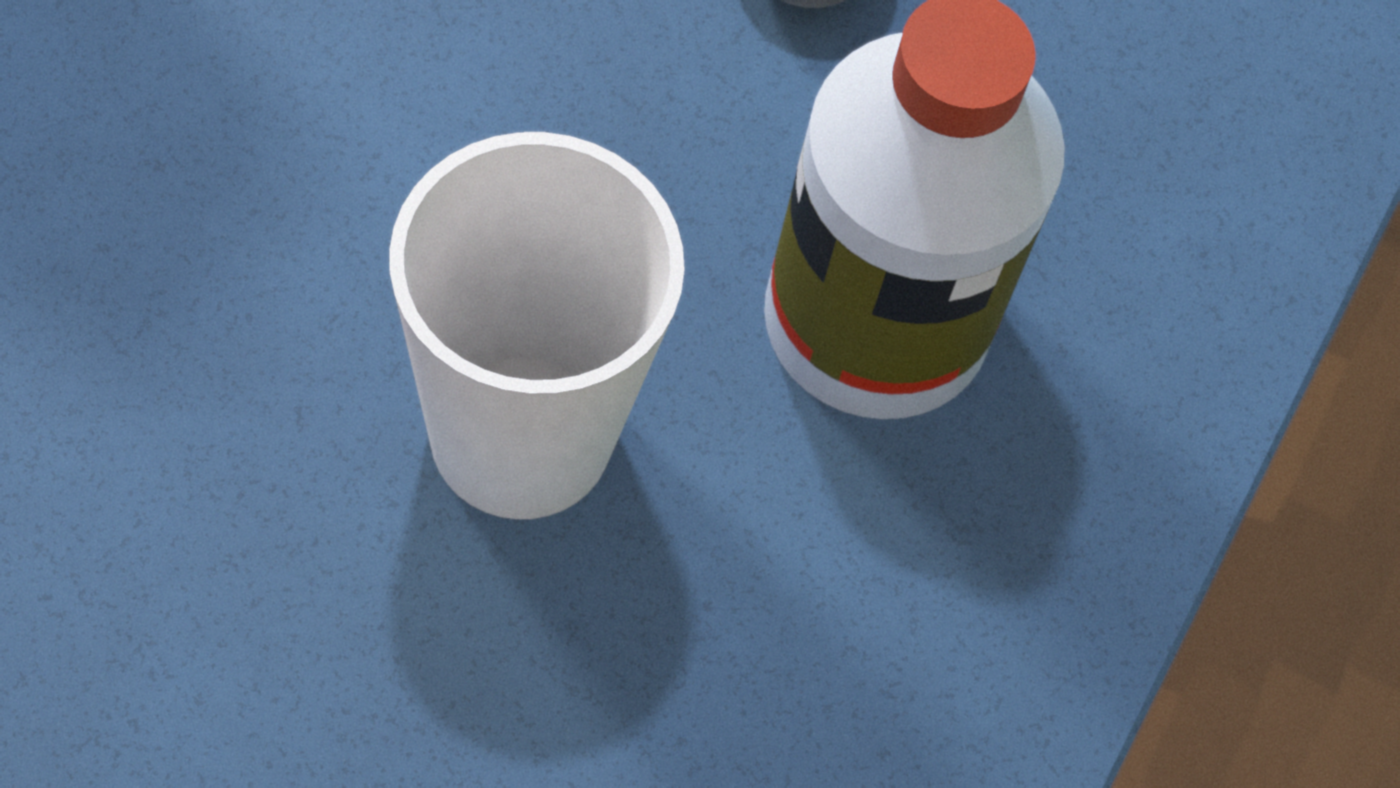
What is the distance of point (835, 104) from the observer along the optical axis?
25.70 inches

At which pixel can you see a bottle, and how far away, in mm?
(913, 211), 642 mm

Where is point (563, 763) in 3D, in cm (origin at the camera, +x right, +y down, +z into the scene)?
(-3.3, 8.9, 68.2)

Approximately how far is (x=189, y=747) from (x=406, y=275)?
131 millimetres

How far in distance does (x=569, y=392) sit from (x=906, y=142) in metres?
0.095

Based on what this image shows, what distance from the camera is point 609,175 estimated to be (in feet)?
2.120

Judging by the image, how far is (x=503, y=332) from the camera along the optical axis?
2.329 ft

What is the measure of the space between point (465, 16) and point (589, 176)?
13.5 cm

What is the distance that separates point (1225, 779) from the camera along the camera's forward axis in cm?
164.1

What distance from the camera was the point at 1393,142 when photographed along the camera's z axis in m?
0.779

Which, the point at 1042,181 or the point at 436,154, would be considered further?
the point at 436,154

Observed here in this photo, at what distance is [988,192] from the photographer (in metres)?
0.641

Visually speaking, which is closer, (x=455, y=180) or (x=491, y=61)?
(x=455, y=180)

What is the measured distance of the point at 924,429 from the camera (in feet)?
2.390

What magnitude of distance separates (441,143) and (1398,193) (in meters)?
0.261

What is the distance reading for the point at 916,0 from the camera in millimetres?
784

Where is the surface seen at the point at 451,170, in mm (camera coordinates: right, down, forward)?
(-56, -50, 639)

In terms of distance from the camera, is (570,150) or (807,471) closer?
(570,150)
